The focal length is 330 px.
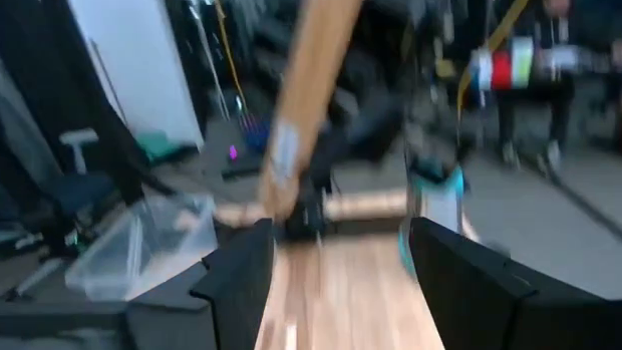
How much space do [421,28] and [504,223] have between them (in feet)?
7.840

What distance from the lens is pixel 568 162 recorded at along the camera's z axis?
2.837 m

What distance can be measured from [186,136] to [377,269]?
367.3cm

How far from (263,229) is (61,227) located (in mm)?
967

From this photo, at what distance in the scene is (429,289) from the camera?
0.091m

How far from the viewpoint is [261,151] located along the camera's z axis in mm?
1161

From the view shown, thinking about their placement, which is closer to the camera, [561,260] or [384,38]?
[384,38]

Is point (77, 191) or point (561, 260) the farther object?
point (77, 191)

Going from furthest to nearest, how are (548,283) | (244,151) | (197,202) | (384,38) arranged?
(244,151) > (197,202) > (384,38) > (548,283)

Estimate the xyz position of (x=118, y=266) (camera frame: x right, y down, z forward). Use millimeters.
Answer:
(-398, 189, 675)

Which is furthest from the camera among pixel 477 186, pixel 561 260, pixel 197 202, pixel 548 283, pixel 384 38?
pixel 477 186

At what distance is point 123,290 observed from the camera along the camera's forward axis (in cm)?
52.8

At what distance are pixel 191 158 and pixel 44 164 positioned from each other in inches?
61.49

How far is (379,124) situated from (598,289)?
2087 millimetres

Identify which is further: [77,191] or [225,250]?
[77,191]

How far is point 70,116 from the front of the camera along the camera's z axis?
259.7cm

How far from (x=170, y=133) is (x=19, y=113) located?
1.657 meters

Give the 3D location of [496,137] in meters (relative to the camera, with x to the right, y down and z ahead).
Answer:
(1.904, -0.383, 3.290)

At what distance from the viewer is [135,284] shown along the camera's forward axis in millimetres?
517

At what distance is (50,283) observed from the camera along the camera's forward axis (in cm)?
209.9

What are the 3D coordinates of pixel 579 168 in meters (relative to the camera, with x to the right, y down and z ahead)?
(2.307, -0.052, 2.724)

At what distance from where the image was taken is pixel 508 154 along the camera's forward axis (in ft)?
10.126

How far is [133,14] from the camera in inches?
129.62
